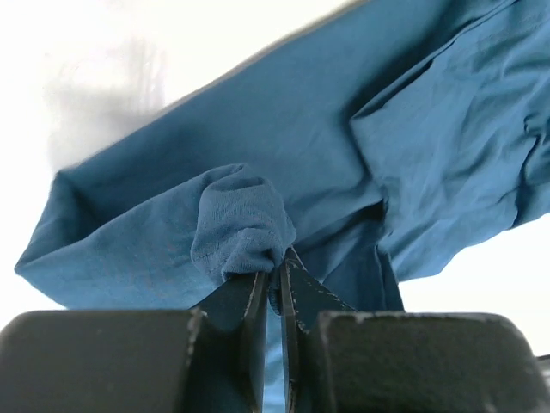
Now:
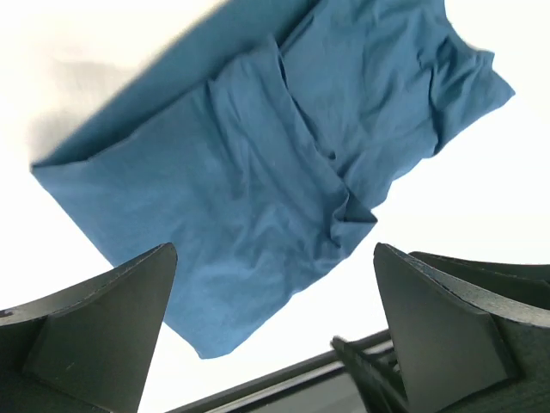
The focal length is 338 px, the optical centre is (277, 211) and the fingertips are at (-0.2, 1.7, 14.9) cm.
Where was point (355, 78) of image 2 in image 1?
[451, 134]
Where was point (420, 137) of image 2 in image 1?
[501, 211]
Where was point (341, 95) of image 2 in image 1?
[431, 152]
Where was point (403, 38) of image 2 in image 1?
[523, 99]
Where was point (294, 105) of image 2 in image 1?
[379, 158]
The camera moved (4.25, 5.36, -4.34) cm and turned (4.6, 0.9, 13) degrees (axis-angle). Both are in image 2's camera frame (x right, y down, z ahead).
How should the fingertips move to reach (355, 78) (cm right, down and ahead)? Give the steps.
Same point in image 1: (451, 134)
Lens distortion: small
Without the rotation = (451, 134) rotated by (-4.6, -0.9, -13) degrees = (423, 127)
Disparity in x = 423 - 355 = 68 px
Pixels from centre = 423 - 277 = 146 px
Depth = (focal length * move right - pixels from centre * move ahead) / disparity = (338 * 4.25 - 146 * (-4.34)) / 68 = (1436.5 - (-633.64)) / 68 = 2070.14 / 68 = 30.4 cm
Right of the camera = (x - centre x) * depth / focal length = (355 - 277) * 30.4 / 338 = 7.0 cm
Down from the camera = (y - centre y) * depth / focal length = (78 - 211) * 30.4 / 338 = -12.0 cm
Offset = (right, down, depth) - fingertips = (7.0, -12.0, 30.4) - (-0.2, 1.7, 14.9) = (7.2, -13.7, 15.5) cm
Between the fingers? no
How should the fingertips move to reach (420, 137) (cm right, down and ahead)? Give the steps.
Same point in image 1: (501, 211)
Lens distortion: small
Without the rotation = (501, 211) rotated by (-4.6, -0.9, -13) degrees = (490, 189)
Disparity in x = 490 - 420 = 70 px
Pixels from centre = 490 - 277 = 213 px
Depth = (focal length * move right - pixels from centre * move ahead) / disparity = (338 * 4.25 - 213 * (-4.34)) / 70 = (1436.5 - (-924.42)) / 70 = 2360.92 / 70 = 33.7 cm
Right of the camera ~ 14.4 cm
Down from the camera ~ -7.5 cm
Offset = (right, down, depth) - fingertips = (14.4, -7.5, 33.7) - (-0.2, 1.7, 14.9) = (14.6, -9.2, 18.8) cm
Between the fingers? no
